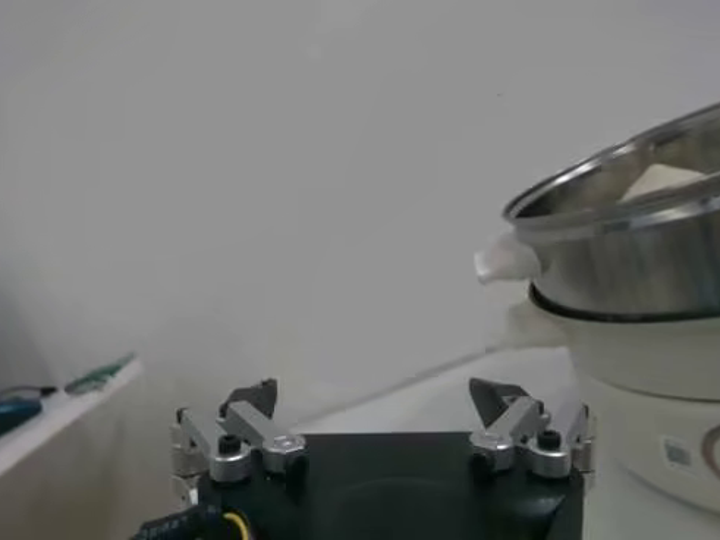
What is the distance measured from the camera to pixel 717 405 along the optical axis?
27.7 centimetres

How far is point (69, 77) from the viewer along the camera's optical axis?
2.298 feet

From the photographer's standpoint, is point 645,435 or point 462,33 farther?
point 462,33

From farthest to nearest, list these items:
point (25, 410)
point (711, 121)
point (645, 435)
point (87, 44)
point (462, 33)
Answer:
point (87, 44), point (462, 33), point (25, 410), point (711, 121), point (645, 435)

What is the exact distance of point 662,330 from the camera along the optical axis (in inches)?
10.80

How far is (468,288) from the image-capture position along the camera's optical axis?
697 mm

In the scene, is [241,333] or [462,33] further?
[241,333]

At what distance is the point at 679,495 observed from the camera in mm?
318

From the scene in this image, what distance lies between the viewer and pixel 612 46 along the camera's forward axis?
61.9 centimetres

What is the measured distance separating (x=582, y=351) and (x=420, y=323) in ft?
1.235

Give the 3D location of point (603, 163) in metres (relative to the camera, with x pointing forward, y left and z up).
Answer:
(0.474, -0.235, 0.102)

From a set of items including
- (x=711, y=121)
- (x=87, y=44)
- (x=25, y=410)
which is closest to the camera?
(x=711, y=121)

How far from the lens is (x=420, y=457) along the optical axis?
0.525 ft

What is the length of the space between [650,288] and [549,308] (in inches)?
3.47

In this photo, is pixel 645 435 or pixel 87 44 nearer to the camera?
pixel 645 435

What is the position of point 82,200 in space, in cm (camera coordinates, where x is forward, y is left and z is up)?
(73.2, 42.8, 10.7)

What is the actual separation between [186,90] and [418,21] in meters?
0.335

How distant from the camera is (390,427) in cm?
61.9

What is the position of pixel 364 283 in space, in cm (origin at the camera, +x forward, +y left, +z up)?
(71.1, -0.6, -2.1)

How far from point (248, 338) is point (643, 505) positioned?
1.815ft

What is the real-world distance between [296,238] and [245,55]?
263mm

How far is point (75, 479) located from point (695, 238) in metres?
0.968

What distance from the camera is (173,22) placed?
0.672 meters
